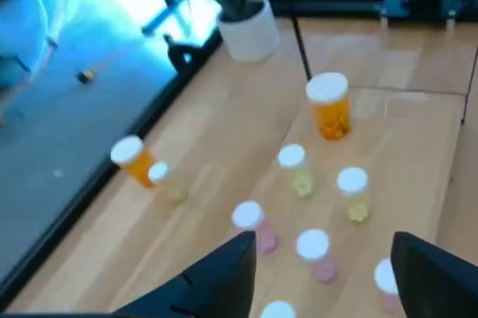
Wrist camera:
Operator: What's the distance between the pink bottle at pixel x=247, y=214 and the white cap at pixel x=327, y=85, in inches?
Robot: Roughly 6.7in
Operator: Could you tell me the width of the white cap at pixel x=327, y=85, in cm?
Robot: Roughly 4.5cm
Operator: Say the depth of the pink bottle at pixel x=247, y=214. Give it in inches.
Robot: Roughly 12.0in
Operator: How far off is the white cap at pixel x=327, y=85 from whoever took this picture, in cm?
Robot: Roughly 37.0cm
